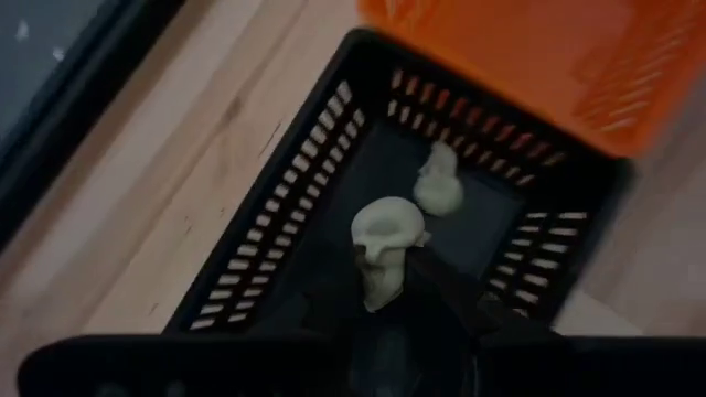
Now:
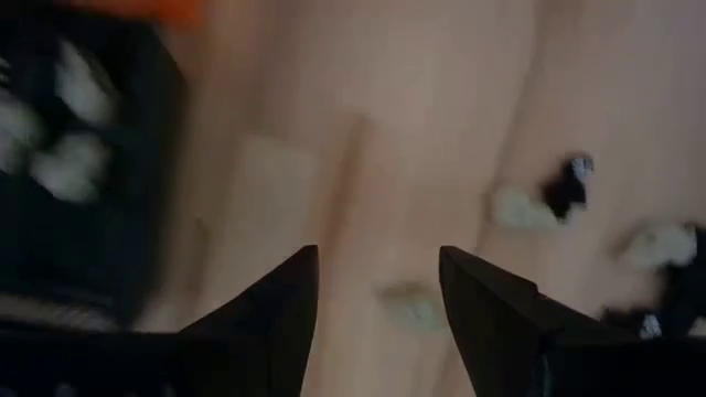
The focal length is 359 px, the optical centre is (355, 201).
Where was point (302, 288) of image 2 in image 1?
on the gripper
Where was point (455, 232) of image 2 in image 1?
out of view
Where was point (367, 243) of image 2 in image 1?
out of view
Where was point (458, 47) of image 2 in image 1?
out of view
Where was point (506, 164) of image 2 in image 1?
out of view
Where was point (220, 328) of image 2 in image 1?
on the gripper
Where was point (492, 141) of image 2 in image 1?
out of view
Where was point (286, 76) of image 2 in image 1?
[633, 230]
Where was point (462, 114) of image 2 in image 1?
out of view
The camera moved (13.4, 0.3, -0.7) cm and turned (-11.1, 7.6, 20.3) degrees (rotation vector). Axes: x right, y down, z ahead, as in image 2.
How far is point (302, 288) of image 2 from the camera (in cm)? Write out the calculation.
Same point in image 1: it moves with the camera, so can't triangulate
Depth by eye ≈ 7.8 cm
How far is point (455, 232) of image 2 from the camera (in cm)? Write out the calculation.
Same point in image 1: out of view, so can't triangulate
Depth by eye ≈ 19.1 cm
